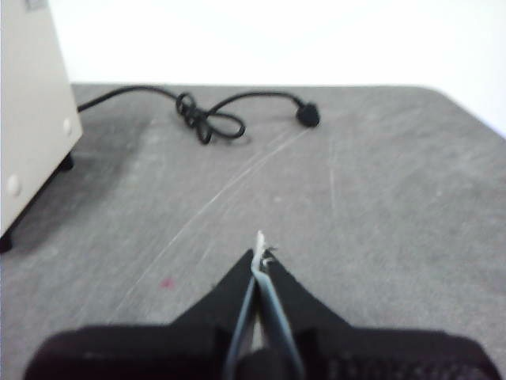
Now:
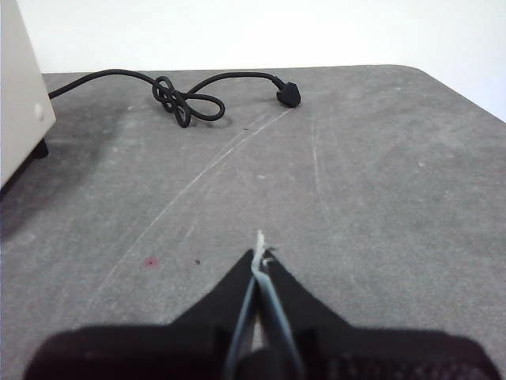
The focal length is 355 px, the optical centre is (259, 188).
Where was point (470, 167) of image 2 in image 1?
[489, 198]
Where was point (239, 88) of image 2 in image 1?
[259, 105]
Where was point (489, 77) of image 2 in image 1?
out of view
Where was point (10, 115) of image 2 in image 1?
[40, 133]
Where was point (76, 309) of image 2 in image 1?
hidden
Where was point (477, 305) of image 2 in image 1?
[490, 346]
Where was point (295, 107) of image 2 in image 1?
[314, 127]
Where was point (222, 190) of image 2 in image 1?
[239, 211]
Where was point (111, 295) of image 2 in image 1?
[128, 316]
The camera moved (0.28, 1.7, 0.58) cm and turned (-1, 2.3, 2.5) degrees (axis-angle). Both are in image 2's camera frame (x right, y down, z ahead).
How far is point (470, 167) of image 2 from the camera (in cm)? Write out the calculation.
Match in image 1: (489, 198)
Lens distortion: small
With the camera's turn undone = (489, 198) rotated by (1, -2.3, -2.5) degrees = (469, 182)
Shift in y = 182 - 167 = 15 px
Pixels from centre = 182 - 188 = -6 px
Depth = (focal length * move down - pixels from centre * move ahead) / shift = (355 * 1.7 - (-6) * 0.58) / 15 = (603.5 - (-3.48)) / 15 = 606.98 / 15 = 40.5 cm
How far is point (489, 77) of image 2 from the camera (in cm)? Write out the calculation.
Match in image 1: out of view, so can't triangulate
Depth ~ 75.7 cm
